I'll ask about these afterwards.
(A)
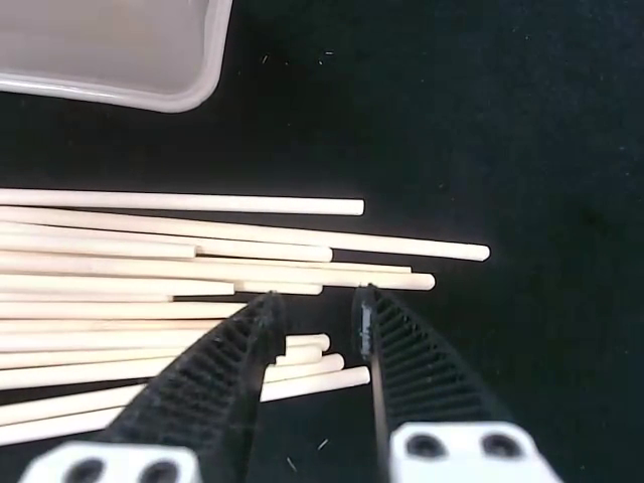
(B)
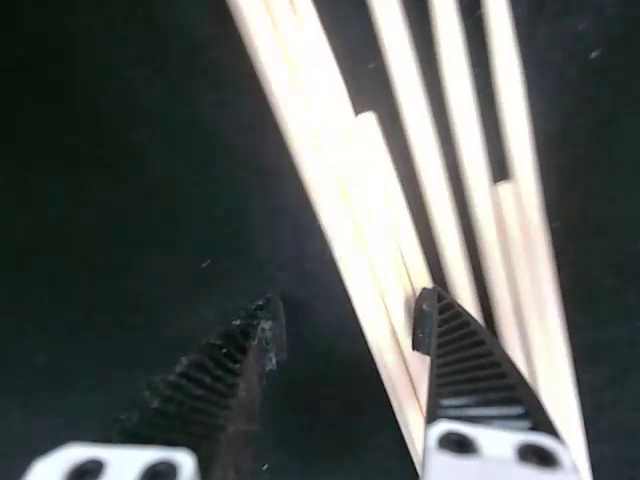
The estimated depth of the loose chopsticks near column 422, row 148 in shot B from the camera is 4.4 inches.
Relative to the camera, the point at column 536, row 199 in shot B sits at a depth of 4.6 inches.
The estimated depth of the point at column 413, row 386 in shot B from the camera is 5.3 inches.
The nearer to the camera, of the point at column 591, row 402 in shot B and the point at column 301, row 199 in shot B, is the point at column 301, row 199 in shot B.
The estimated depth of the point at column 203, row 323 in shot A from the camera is 6.1 inches.
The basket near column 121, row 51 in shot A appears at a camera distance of 5.7 inches.
